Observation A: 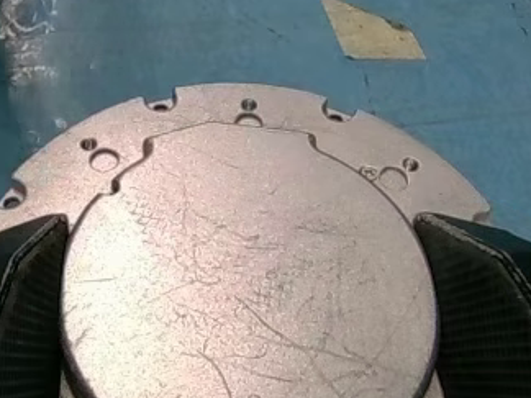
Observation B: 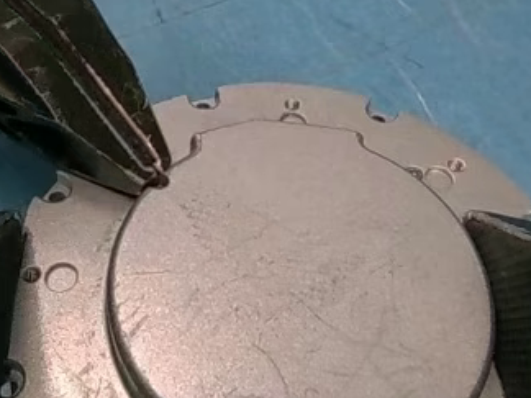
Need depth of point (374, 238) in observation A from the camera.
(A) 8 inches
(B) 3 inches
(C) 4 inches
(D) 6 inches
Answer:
C
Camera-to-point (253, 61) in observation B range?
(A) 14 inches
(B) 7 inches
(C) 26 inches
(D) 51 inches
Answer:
B
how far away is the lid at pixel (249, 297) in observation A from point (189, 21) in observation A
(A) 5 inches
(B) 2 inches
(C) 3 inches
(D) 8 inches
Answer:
A
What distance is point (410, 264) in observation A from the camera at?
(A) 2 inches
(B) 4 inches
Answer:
B
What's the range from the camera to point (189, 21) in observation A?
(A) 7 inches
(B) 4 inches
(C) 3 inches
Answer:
A
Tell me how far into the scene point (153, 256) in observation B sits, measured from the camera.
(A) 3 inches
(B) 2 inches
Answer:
A
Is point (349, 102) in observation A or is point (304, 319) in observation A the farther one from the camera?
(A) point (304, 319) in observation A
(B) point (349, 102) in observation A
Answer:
B
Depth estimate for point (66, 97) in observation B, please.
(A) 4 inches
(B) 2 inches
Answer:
A
